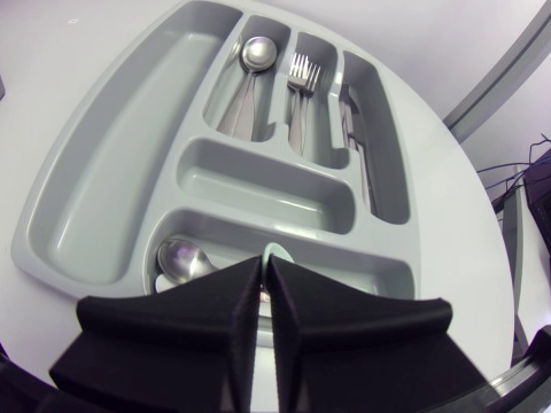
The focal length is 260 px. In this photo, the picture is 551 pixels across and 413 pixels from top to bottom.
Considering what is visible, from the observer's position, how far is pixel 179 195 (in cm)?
14.3

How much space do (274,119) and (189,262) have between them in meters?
0.144

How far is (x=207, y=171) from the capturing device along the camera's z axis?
18.5cm

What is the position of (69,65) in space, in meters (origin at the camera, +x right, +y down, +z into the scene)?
(-0.243, -0.163, 0.201)

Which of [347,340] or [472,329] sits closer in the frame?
[347,340]

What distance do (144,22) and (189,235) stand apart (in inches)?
13.69

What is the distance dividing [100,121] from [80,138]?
0.090 ft

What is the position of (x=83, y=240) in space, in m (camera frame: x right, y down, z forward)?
(-0.131, 0.025, 0.143)

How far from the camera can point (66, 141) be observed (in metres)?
0.127

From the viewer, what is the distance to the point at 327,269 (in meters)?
0.191

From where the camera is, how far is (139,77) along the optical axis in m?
0.206

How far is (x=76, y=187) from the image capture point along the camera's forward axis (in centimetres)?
14.9

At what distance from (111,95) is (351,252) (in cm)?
22.2

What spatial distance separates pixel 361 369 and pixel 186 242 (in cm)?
13.5

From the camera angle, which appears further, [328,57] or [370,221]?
[328,57]

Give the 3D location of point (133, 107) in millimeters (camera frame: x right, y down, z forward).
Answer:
(-132, -92, 205)

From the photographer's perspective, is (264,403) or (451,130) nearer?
(264,403)

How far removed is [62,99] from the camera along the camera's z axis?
0.181 meters

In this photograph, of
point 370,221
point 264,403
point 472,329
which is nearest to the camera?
point 264,403

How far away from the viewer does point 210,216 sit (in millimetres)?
147

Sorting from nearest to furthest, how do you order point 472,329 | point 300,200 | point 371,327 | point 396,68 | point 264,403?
point 371,327 → point 264,403 → point 300,200 → point 472,329 → point 396,68

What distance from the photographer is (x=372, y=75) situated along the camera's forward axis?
1.032 feet

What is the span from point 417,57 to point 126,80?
0.707 metres
